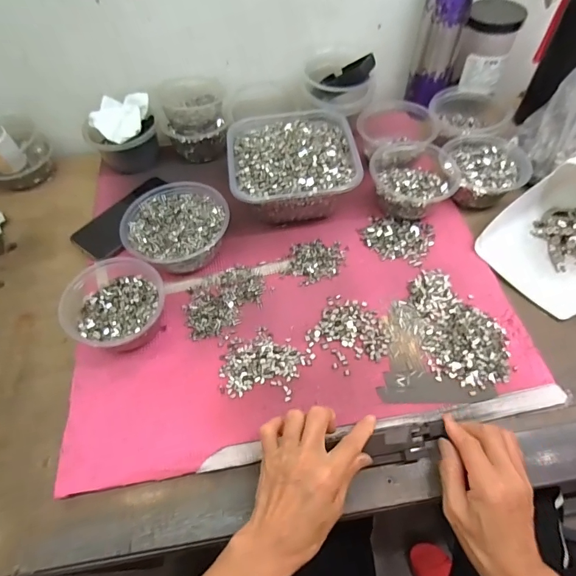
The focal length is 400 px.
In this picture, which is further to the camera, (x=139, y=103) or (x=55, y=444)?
(x=139, y=103)

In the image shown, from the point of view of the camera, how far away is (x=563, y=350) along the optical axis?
45.5 centimetres

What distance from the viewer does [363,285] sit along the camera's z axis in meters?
0.504

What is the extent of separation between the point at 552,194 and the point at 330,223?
1.007ft

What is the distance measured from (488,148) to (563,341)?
0.284 meters

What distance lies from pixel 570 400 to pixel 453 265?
19.3 cm

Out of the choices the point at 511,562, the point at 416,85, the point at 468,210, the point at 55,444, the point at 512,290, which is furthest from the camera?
the point at 416,85

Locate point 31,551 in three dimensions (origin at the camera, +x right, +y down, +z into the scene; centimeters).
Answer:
(-24.4, 25.2, 38.1)

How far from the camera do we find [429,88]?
0.654 m

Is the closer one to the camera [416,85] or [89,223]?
[89,223]

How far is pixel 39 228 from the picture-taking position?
1.895 ft

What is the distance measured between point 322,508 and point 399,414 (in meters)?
0.135

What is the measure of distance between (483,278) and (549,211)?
148mm

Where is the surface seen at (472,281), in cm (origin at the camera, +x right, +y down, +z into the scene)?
(23.1, -0.8, 50.1)

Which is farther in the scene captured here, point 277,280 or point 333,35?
point 333,35

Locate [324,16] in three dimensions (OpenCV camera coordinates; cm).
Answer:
(5.4, -40.3, 59.3)

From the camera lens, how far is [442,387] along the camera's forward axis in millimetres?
429

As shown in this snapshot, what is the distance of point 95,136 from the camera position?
1.965 feet

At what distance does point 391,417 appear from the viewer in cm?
41.7

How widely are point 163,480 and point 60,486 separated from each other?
0.099 meters

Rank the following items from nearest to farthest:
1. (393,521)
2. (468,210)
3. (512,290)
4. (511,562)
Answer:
(511,562) < (512,290) < (468,210) < (393,521)

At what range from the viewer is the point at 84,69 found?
0.595 meters

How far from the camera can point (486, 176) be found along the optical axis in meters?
0.546
